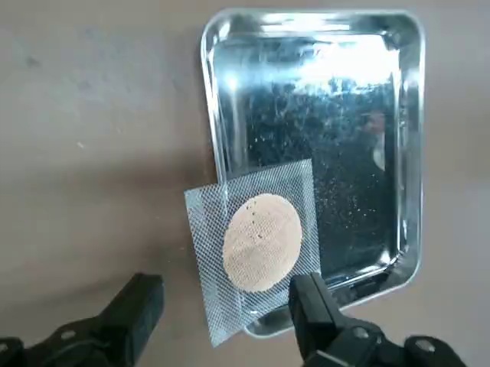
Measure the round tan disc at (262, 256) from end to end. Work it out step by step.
Real size ≈ 8.4 cm
Opposite edges: (262, 193), (262, 291)
Size in pixels = 291 - 193 = 98 px
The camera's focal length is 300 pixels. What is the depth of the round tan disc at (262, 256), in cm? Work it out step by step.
Depth = focal length * real size / size in pixels = 300 * 8.4 / 98 = 25.7 cm
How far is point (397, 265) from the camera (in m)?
0.317
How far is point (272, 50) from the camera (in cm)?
23.7
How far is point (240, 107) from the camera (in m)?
0.236
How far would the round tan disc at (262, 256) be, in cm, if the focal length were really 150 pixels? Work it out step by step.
Depth = focal length * real size / size in pixels = 150 * 8.4 / 98 = 12.9 cm
